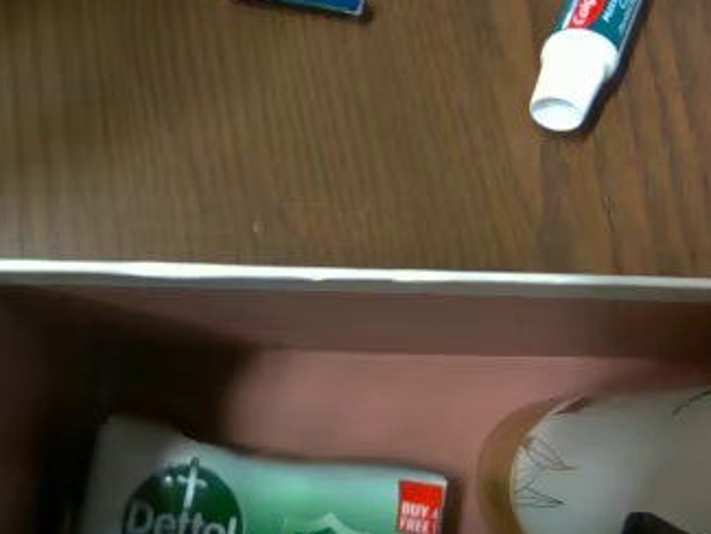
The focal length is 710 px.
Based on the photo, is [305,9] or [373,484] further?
[305,9]

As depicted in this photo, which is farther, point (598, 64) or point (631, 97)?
point (631, 97)

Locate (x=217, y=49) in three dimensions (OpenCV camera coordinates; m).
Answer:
(-0.043, -0.067, 0.217)

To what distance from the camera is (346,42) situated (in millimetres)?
227

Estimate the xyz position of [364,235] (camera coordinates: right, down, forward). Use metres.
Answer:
(0.002, -0.009, 0.213)

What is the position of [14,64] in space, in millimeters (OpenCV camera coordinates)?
(-101, -60, 203)

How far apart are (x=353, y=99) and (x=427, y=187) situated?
3.5 centimetres

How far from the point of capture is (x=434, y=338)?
17.3 centimetres

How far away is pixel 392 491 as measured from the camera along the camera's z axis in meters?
0.17

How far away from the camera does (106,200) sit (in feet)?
0.65

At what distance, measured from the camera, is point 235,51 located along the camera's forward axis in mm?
218

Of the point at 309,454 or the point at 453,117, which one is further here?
the point at 453,117

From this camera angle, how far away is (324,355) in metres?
0.20

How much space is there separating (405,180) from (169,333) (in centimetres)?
8.9

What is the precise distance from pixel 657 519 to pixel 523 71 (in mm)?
172

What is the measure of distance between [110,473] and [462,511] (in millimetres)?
96

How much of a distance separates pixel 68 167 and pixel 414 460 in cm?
12.9

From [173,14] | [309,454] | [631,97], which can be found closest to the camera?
[309,454]

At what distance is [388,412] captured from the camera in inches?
7.81

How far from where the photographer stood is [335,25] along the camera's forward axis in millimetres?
228

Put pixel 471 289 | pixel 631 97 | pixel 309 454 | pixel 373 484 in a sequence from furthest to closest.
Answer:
pixel 631 97
pixel 309 454
pixel 373 484
pixel 471 289

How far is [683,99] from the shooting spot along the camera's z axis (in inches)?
9.70

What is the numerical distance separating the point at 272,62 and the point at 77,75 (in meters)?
0.06
